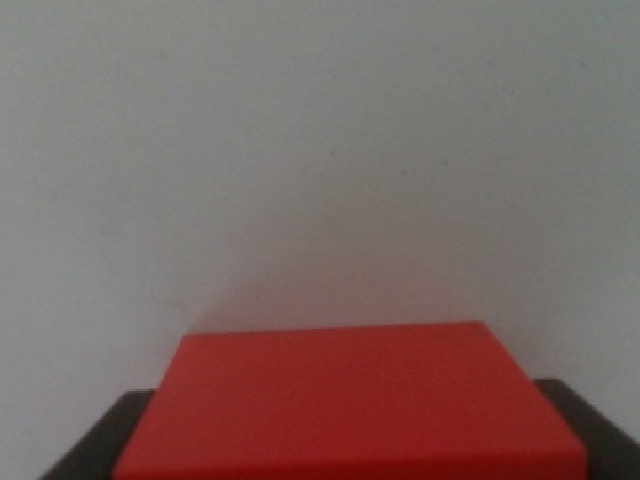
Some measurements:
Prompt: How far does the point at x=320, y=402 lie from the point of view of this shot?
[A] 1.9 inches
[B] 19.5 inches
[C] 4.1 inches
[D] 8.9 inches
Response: [C]

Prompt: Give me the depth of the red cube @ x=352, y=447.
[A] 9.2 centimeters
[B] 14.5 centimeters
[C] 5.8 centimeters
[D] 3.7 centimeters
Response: [A]

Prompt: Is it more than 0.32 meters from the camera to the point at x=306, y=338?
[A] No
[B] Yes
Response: [A]

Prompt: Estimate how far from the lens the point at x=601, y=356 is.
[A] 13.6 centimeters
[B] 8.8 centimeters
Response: [A]

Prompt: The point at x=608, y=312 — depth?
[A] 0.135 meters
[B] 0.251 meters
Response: [A]

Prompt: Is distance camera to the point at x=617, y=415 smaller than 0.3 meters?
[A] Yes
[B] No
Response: [A]

